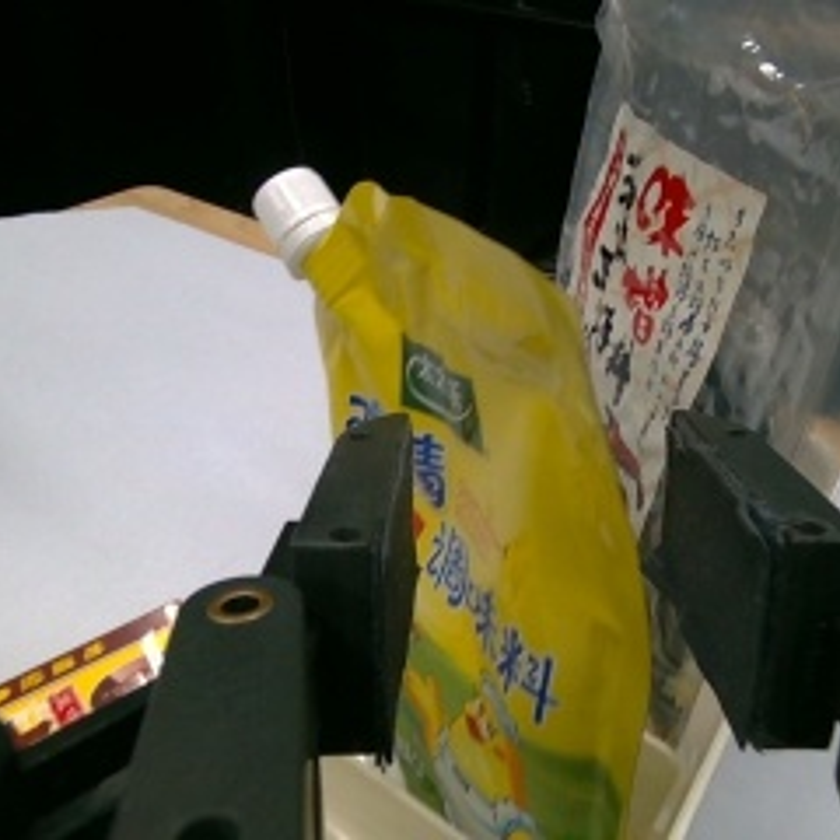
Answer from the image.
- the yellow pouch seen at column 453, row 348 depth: 16.2 cm
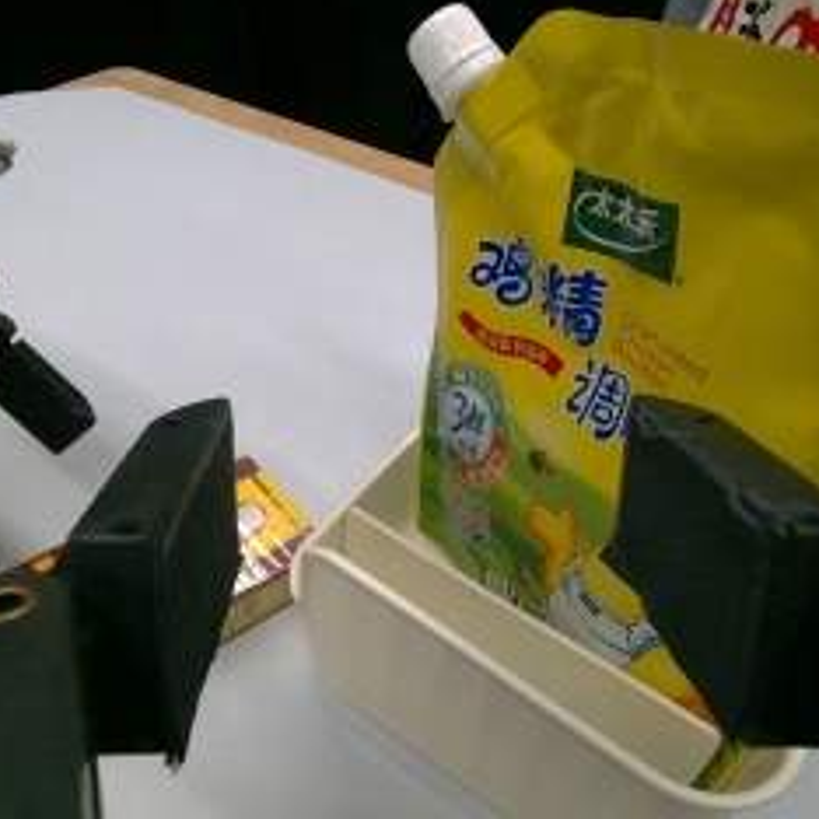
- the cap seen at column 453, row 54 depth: 19.3 cm
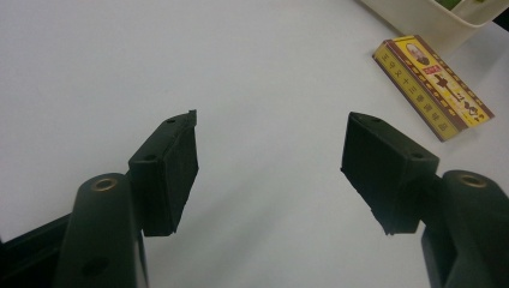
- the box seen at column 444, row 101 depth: 25.0 cm
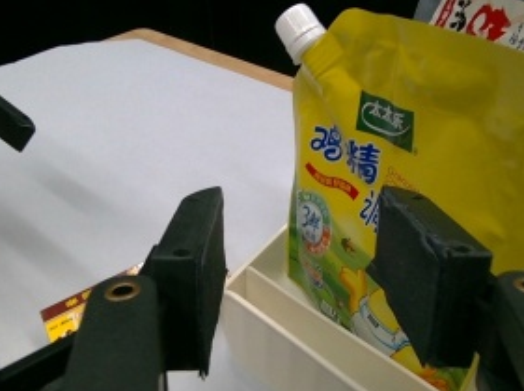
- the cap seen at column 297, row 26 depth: 19.6 cm
